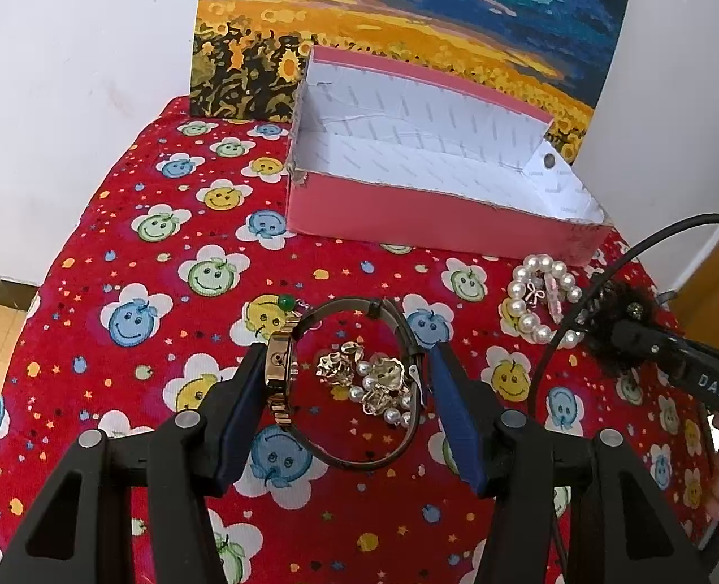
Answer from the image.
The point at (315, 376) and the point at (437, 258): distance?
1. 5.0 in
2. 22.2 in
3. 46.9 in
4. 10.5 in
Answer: 1.
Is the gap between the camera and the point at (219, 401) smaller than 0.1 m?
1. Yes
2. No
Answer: 1.
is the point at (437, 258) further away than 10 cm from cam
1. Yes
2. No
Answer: 1.
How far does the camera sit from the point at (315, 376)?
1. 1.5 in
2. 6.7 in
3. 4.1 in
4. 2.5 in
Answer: 2.
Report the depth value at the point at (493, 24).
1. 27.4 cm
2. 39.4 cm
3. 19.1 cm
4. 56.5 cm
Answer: 1.
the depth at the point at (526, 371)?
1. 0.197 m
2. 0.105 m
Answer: 1.
